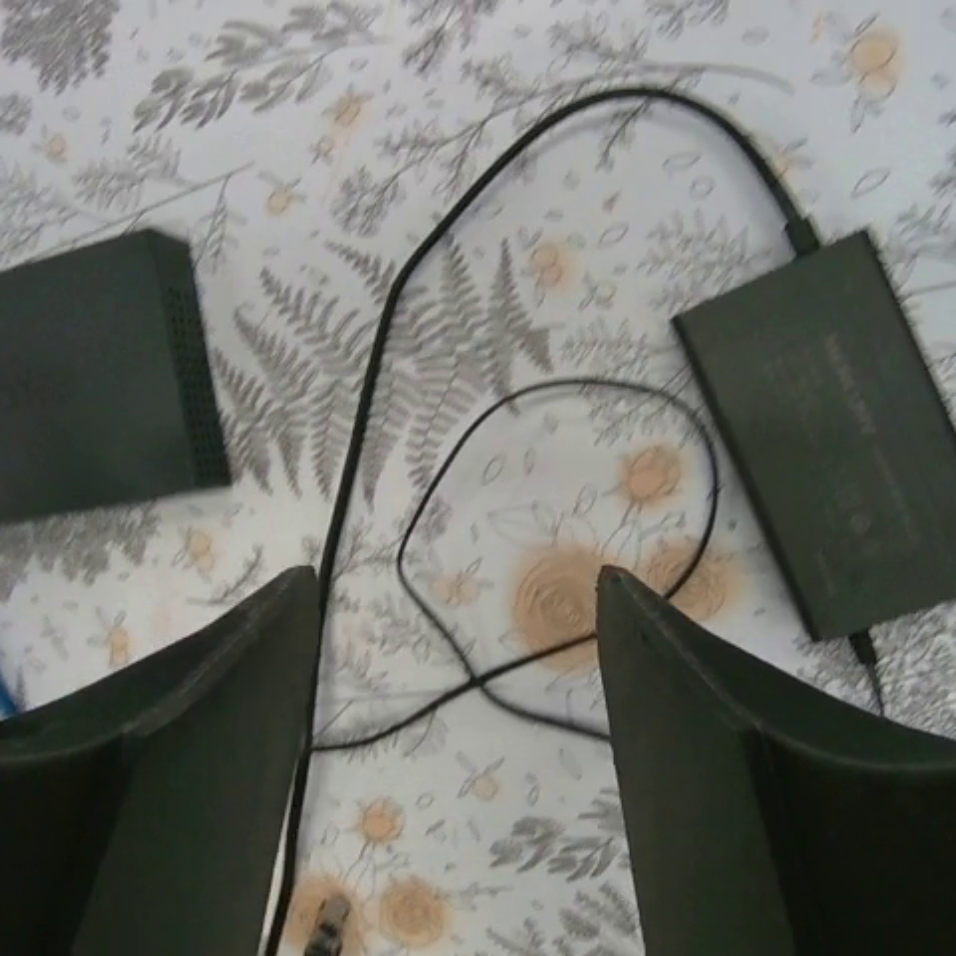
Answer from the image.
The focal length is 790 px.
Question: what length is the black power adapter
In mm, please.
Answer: 103 mm

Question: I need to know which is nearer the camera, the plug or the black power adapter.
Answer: the black power adapter

